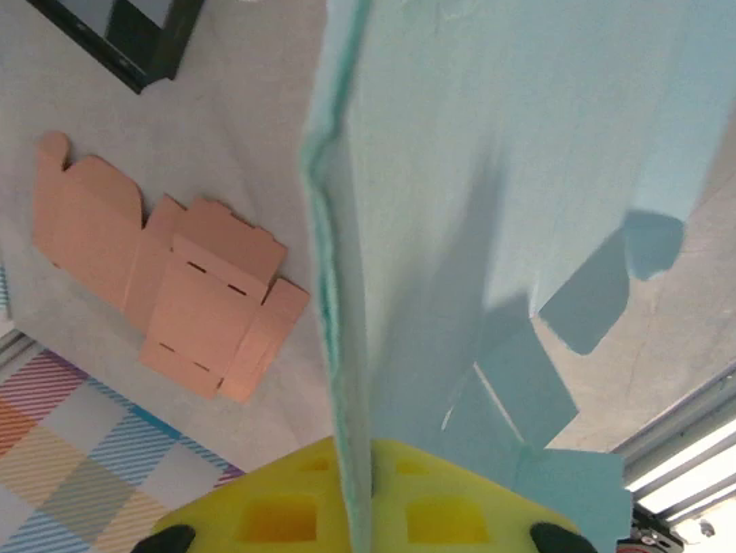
Of the two, point [714, 507] and point [223, 367], which one is farther back?
In this photo, of point [714, 507] and point [223, 367], the more distant one is point [223, 367].
For point [188, 303] and point [706, 197], which is farther from the camera?
Checking point [188, 303] against point [706, 197], the farther from the camera turns out to be point [188, 303].
I need the actual distance from point [223, 367] to point [216, 295], not the on-screen one. A rough figure will do.
The distance from point [223, 367] to point [216, 295] is 4 inches.
Measure point [660, 484] to point [706, 197], straight line. A rough figure will do.
Between point [660, 484] and point [706, 197], the distance is 11 inches.
Between point [216, 295] and point [675, 355], which is nearer the lens?
For point [675, 355] versus point [216, 295], closer to the camera is point [675, 355].
Determine whether point [660, 484] is positioned at a distance of less than 8 inches from the camera. Yes or no?
no
